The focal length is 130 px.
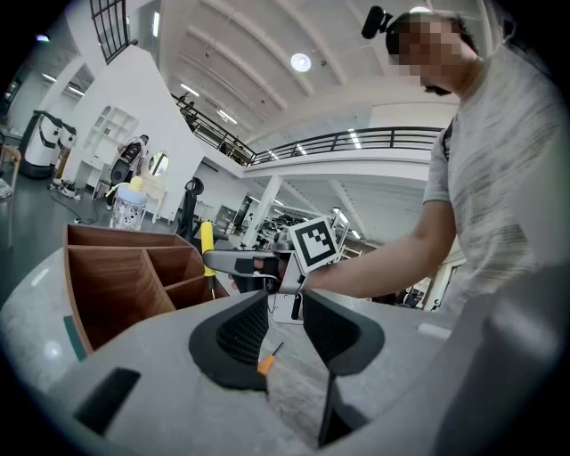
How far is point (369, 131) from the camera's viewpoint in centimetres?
220.3

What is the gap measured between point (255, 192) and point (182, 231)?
15.191 ft

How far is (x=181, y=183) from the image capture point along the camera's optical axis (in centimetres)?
268.2

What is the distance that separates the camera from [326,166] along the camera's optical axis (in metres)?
2.451

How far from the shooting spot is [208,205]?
15.680ft

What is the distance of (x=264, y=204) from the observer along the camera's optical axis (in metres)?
3.469

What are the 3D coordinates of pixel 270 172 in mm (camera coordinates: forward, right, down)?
(3781, -441, -1537)

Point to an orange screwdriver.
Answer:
(266,362)

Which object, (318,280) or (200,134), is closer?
(318,280)

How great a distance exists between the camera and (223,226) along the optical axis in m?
5.225

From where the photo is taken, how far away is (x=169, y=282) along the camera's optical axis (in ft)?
0.573

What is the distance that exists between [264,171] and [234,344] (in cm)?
434.2

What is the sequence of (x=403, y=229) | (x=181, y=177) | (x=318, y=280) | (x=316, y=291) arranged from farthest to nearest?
(x=403, y=229) → (x=181, y=177) → (x=318, y=280) → (x=316, y=291)

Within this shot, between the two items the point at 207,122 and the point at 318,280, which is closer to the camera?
the point at 318,280

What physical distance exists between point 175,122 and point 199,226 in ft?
9.247

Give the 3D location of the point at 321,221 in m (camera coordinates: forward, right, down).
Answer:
(0.192, 0.053, -0.005)

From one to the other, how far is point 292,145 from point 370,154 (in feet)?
8.564

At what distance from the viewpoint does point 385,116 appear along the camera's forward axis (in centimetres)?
208.0
